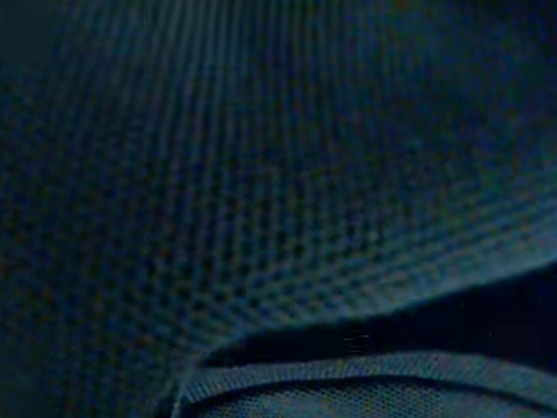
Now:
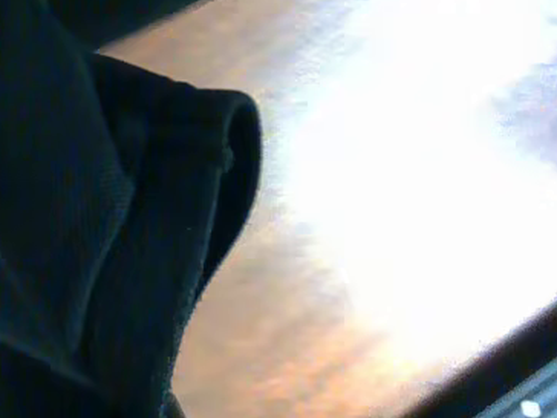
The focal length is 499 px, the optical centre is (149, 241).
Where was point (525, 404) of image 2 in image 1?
out of view
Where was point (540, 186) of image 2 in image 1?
out of view
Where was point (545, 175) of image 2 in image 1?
out of view
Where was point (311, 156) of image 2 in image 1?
out of view
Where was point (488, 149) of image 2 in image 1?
out of view
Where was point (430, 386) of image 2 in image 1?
out of view
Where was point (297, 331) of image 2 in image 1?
out of view
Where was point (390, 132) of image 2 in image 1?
out of view
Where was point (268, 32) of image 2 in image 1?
out of view
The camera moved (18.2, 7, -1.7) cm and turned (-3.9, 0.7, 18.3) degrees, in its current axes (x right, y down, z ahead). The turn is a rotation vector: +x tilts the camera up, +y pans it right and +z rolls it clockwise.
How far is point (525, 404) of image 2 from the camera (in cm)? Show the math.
Match in image 1: out of view, so can't triangulate
Estimated depth ≈ 26.4 cm
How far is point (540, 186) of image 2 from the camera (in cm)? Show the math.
Match in image 1: out of view, so can't triangulate
Estimated depth ≈ 23.6 cm
